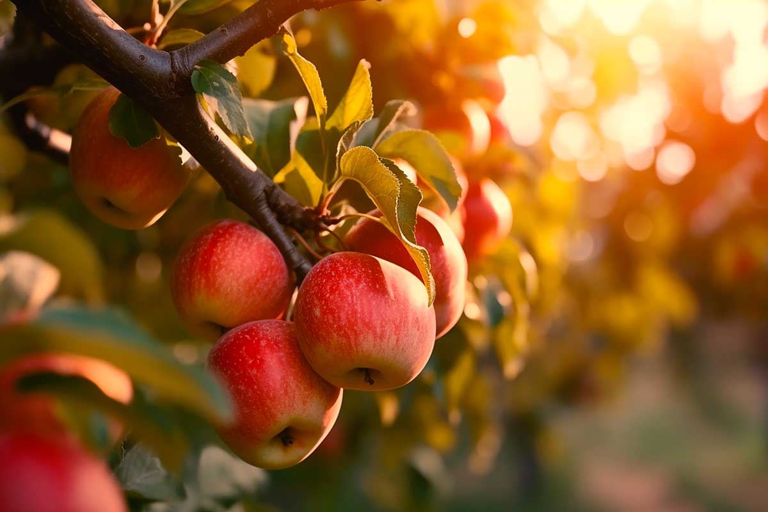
Quick check: the ripe apple at pixel (272, 395) wider than 5 cm? Yes.
Give me the depth of the ripe apple at pixel (272, 395). Answer in centimetres. No need to be exact. Tell me briefly. About 56 cm from the camera.
